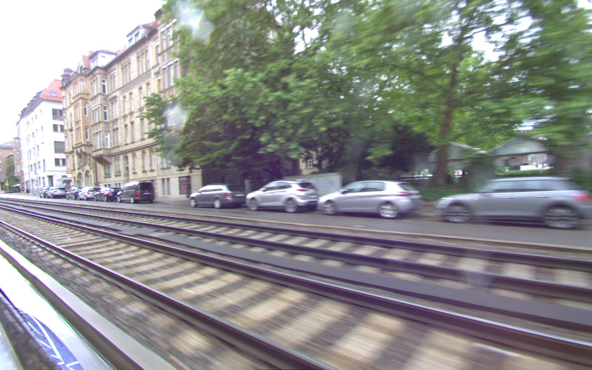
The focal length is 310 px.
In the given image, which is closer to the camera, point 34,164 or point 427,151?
point 427,151

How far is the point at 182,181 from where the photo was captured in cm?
3031

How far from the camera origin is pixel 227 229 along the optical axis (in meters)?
9.67

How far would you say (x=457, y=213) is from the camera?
1003 centimetres

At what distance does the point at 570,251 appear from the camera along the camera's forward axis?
518 cm

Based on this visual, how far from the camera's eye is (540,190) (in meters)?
8.63

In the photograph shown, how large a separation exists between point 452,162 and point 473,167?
2967 mm

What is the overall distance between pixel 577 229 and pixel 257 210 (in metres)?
11.9

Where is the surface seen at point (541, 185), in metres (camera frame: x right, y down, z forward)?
(7.10, 0.03, 8.74)

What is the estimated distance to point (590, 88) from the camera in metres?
10.5

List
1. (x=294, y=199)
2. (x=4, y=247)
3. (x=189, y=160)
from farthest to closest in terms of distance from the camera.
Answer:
(x=189, y=160) → (x=294, y=199) → (x=4, y=247)

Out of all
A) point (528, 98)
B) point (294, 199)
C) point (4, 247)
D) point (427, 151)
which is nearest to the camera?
point (4, 247)

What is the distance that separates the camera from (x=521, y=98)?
35.1 feet

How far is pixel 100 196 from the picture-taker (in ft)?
103

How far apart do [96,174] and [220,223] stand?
149 ft

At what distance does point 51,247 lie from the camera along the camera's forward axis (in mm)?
7310

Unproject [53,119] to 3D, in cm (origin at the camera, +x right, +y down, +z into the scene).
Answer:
(-5041, -1322, 6525)

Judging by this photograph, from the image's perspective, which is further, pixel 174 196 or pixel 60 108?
pixel 60 108

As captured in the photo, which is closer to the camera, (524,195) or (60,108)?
(524,195)

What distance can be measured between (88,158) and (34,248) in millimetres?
46146

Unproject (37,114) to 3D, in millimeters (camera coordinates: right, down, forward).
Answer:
(-56706, -15136, 68688)

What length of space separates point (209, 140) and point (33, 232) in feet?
39.6

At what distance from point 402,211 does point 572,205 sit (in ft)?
15.1
